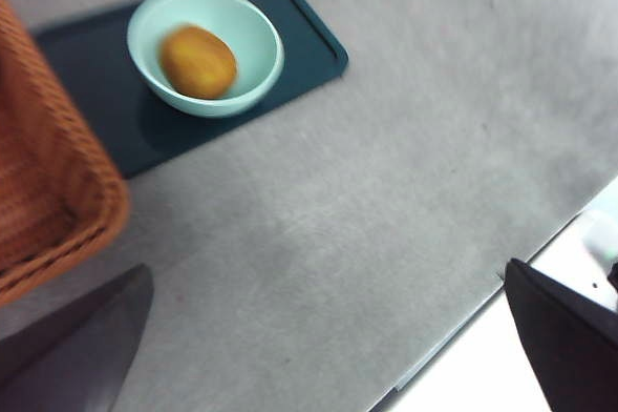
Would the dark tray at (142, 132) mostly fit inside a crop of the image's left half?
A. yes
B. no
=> A.
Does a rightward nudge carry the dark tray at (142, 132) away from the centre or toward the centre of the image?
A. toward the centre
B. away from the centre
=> A.
